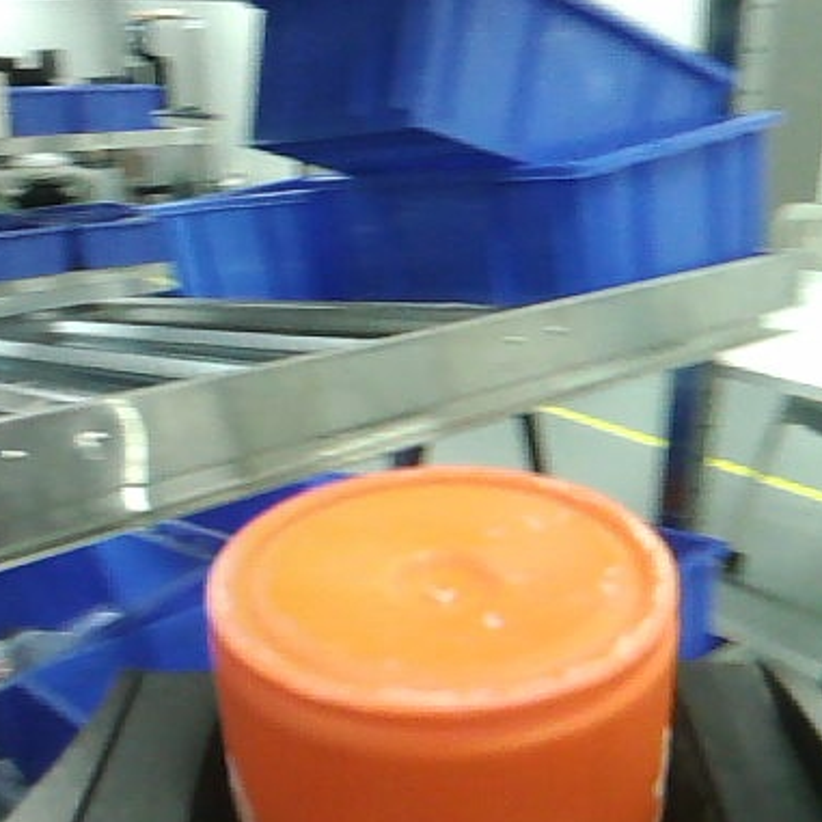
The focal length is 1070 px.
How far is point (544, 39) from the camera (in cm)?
105.2
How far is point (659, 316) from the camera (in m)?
1.048
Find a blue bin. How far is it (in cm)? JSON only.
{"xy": [400, 65], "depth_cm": 98.3}
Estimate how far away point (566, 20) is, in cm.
106.2
